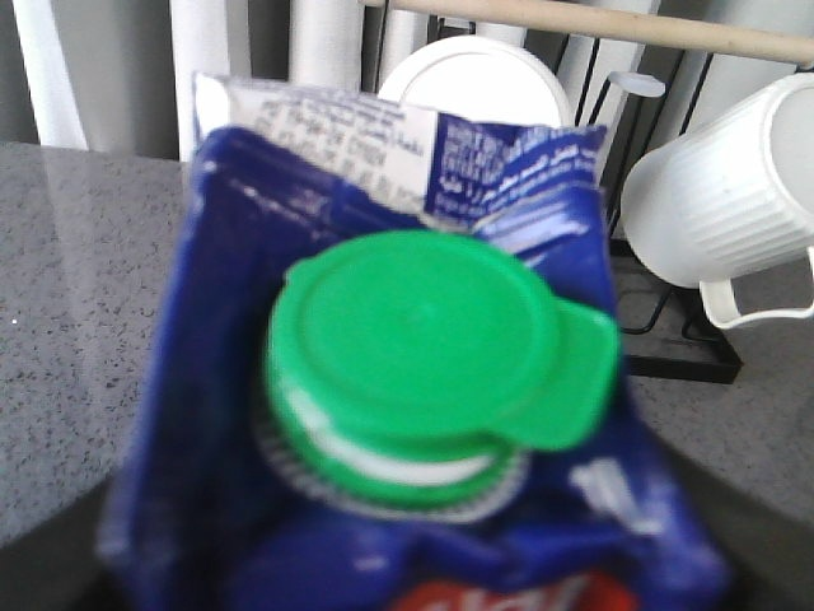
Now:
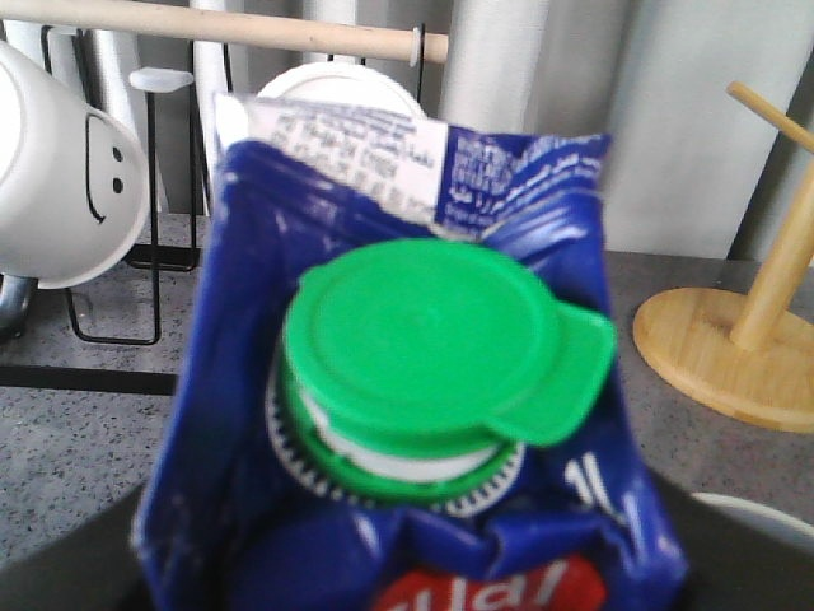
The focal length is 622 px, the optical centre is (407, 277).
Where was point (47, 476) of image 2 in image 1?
hidden
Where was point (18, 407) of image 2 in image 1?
hidden
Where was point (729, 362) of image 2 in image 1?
out of view
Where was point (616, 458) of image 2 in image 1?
on the gripper
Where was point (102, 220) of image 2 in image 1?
hidden
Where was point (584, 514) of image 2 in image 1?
on the gripper
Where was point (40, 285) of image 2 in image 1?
hidden
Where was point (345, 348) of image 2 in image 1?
moved
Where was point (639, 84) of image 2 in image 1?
out of view
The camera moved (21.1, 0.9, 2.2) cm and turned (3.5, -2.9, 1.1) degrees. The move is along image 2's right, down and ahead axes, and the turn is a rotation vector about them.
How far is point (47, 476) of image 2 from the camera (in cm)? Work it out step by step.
Match in image 1: hidden, so can't triangulate
Estimated depth ≈ 28.5 cm
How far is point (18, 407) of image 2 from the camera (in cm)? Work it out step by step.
Match in image 1: hidden, so can't triangulate
Estimated depth ≈ 31.8 cm
